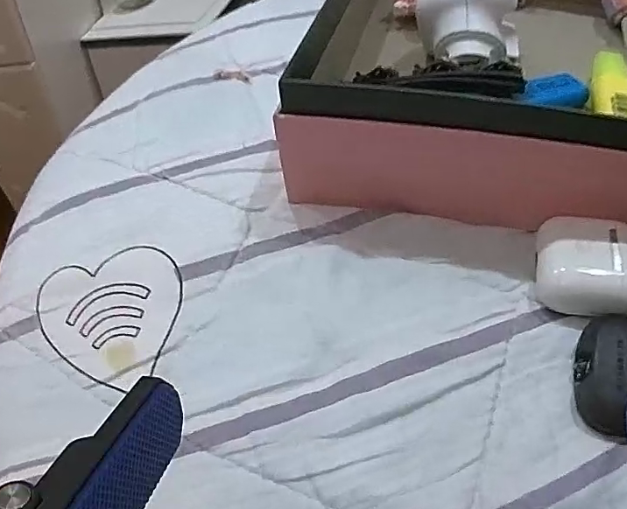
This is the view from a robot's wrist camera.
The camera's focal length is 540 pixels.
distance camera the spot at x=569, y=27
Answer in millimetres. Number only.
304
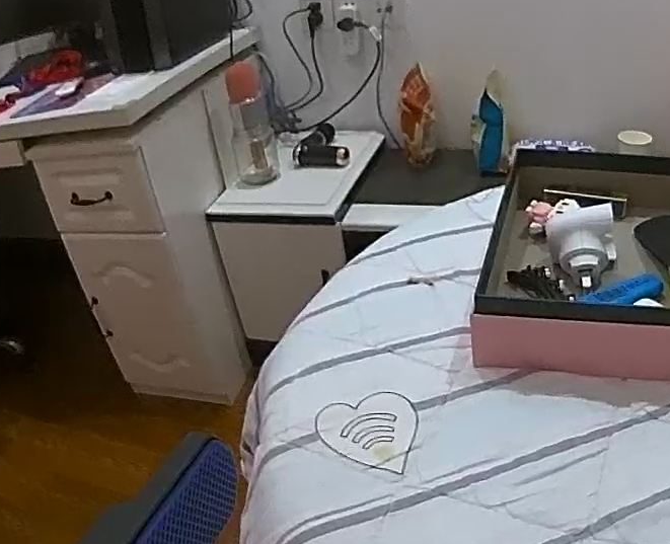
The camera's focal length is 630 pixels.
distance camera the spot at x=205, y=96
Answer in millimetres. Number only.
1267
